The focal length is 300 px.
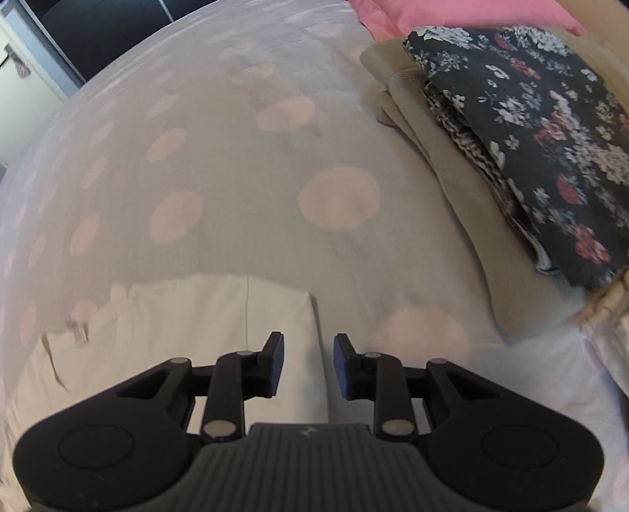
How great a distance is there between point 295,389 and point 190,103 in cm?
43.9

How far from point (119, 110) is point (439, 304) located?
0.692 meters

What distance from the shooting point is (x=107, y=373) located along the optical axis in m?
0.237

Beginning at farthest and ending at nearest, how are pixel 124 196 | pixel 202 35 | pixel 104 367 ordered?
1. pixel 202 35
2. pixel 124 196
3. pixel 104 367

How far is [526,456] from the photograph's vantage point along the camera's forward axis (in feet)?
0.129

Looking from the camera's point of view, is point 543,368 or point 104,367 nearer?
point 543,368

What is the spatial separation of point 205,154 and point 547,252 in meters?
0.356

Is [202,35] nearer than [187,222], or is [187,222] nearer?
[187,222]

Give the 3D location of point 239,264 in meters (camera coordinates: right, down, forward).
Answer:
(-0.064, 0.007, 0.257)

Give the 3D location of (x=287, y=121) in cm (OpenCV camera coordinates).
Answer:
(-3.1, -15.6, 32.8)

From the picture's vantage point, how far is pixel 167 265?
0.276 metres

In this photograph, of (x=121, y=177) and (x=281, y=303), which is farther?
(x=121, y=177)

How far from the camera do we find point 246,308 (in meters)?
0.236

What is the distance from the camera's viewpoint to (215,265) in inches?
10.33

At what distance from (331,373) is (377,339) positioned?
0.041 m

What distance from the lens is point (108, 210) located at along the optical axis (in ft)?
1.137

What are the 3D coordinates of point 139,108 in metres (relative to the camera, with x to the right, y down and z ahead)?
(-0.339, -0.290, 0.470)

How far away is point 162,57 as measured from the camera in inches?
23.54

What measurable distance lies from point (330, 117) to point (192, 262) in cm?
21.2

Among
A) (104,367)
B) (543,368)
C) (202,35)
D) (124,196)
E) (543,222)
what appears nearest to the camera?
(543,222)

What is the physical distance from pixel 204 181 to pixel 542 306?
333 mm

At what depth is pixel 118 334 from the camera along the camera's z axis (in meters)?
0.254

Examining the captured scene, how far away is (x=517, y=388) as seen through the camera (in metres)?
0.169
